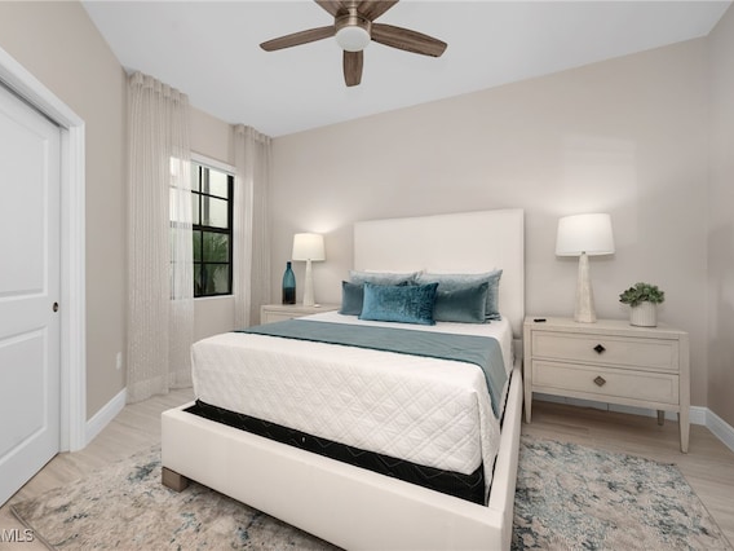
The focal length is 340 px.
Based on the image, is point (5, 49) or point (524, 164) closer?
point (5, 49)

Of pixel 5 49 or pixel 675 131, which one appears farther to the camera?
pixel 675 131

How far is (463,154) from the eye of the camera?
10.7 ft

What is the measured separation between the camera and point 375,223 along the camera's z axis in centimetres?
353

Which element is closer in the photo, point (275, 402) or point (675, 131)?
point (275, 402)

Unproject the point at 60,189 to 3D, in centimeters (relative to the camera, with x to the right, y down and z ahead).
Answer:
(-187, -52, 203)

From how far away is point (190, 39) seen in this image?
2.40m

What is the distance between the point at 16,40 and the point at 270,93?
6.18ft

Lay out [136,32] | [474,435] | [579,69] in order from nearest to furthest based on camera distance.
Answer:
[474,435] < [136,32] < [579,69]

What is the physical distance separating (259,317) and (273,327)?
2149 mm

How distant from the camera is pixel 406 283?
294 centimetres

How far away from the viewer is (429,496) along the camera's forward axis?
3.71 feet

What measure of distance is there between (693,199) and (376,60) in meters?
2.55

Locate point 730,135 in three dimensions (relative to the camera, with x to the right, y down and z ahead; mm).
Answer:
(2306, -889, 2231)

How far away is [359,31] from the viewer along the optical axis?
1.73 meters

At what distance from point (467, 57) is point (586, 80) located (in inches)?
39.1

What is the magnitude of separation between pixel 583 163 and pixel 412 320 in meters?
1.90

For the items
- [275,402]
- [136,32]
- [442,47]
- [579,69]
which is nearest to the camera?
[275,402]

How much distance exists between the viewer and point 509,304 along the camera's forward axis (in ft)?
9.64

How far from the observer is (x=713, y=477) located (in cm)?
186

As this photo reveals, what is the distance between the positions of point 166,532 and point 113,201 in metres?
2.26

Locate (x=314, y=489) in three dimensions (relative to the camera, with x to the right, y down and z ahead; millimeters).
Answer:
(-199, 809, 1284)

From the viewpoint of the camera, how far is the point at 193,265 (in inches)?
131
